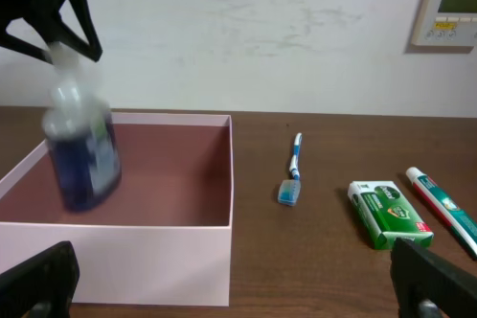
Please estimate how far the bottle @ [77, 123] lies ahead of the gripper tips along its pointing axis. 20.1 cm
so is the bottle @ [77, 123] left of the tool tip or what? yes
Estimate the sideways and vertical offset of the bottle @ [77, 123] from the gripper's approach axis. left: 14.2 cm / down: 3.2 cm
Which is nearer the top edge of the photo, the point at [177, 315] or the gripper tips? the gripper tips
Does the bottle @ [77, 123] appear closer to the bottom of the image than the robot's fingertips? no
